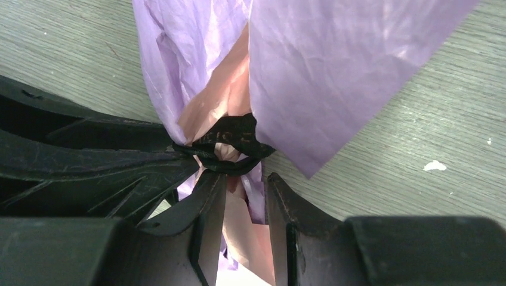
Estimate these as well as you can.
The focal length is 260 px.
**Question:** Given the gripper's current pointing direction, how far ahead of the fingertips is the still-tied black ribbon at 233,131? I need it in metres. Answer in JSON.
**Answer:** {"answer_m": 0.009}

